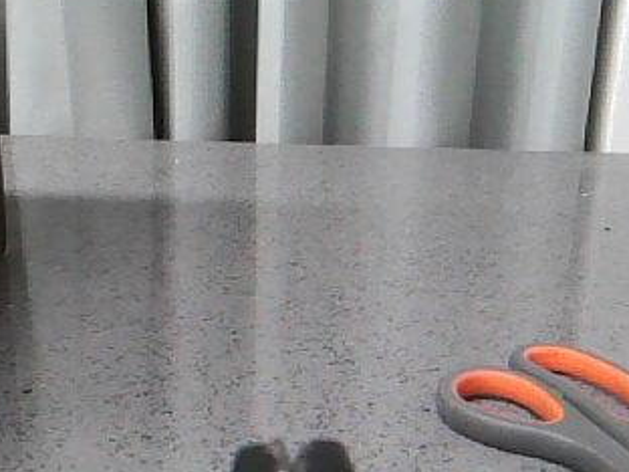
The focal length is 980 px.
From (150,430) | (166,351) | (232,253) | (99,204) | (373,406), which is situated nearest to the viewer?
(150,430)

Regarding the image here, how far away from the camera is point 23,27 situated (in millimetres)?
721

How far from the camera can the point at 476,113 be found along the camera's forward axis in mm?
762

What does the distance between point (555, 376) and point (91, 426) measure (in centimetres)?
17.0

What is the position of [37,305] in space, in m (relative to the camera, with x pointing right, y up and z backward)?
(-0.123, -0.031, -0.437)

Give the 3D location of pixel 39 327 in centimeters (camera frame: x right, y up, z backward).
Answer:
(-11.7, -3.9, -41.6)

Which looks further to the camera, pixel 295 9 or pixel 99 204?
pixel 295 9

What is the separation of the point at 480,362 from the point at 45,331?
0.594 ft

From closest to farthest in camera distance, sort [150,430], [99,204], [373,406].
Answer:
[150,430] → [373,406] → [99,204]

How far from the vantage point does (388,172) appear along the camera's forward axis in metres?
0.678

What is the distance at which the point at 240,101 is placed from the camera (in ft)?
2.482

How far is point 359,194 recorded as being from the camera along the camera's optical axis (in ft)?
2.046

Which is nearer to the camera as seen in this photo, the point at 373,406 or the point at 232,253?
the point at 373,406

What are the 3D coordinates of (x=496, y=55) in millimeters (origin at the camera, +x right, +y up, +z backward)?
(137, 135, -745)

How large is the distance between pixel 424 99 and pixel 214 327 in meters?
0.363

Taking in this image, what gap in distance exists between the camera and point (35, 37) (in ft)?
2.374

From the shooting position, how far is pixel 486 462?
32.8 cm

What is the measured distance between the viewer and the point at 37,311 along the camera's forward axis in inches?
17.01

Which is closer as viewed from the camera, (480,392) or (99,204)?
(480,392)

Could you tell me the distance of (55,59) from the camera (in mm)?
729

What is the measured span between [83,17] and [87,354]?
38.5 cm

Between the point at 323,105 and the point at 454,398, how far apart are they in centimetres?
43.4

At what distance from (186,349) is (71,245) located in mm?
146
